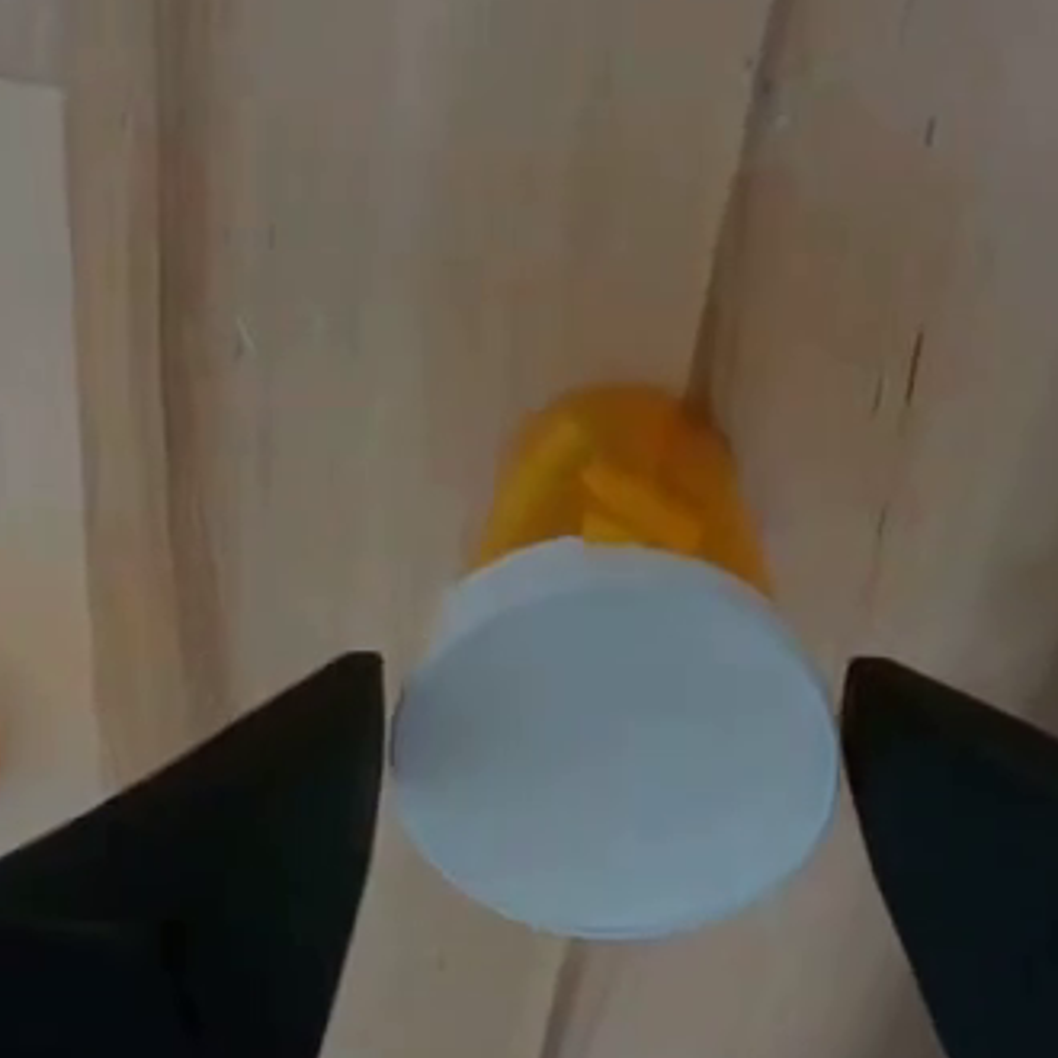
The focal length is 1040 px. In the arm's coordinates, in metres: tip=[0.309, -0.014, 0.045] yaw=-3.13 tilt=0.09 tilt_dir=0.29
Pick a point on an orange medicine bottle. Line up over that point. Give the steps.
Orange medicine bottle: pixel (613, 492)
Spot straight below the gripper: (635, 713)
Error right in the image ≈ -0.003 m
Error up in the image ≈ 0.012 m
Image right, in the arm's axes = (cos(yaw), sin(yaw)) = (cos(-3.13), sin(-3.13)) = (-1.000, -0.012)
Image up, in the arm's axes = (-sin(yaw), cos(yaw)) = (0.012, -1.000)
Move = error right × image right + error up × image up = -0.003 × (-1.000, -0.012) + 0.012 × (0.012, -1.000) = (0.003, -0.012) m
Target = tip + move = (0.309, -0.014) + (0.003, -0.012) = (0.312, -0.026) m
Length of the move = √(0.003² + (-0.012)²) = 0.012 m
Lined up to begin with (within 0.02 m)? 0.012 < 0.02, so yes
